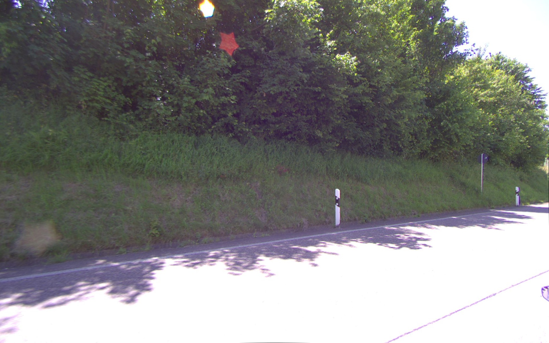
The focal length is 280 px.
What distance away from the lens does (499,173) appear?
67.3 ft

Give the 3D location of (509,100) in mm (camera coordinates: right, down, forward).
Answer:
(20803, -6249, 25116)

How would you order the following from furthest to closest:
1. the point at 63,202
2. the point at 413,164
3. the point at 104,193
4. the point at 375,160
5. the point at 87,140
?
1. the point at 413,164
2. the point at 375,160
3. the point at 87,140
4. the point at 104,193
5. the point at 63,202

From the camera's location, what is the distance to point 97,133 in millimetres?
7743

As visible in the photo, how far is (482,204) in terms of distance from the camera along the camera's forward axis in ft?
47.8

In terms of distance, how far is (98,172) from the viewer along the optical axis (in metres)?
6.59

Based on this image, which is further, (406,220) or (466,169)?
(466,169)

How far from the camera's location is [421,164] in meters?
15.1

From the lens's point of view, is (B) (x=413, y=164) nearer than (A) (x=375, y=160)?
No

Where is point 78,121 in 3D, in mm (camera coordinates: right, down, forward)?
(-5365, -1349, 7624)

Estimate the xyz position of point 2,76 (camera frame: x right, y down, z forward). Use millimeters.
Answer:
(-7221, -2458, 7417)

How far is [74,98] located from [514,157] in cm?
3287

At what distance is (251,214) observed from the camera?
7.54 m

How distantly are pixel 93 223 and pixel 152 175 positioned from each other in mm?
1939

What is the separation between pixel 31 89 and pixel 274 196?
7.27m

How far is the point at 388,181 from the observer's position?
1293cm

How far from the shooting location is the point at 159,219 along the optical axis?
6279mm

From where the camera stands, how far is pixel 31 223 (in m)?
5.06

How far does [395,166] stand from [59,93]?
13.3 m

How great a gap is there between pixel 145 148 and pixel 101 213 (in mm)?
2338

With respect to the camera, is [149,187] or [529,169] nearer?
[149,187]

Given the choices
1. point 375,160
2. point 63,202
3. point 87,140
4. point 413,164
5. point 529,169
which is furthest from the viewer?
point 529,169

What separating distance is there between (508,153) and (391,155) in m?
15.8
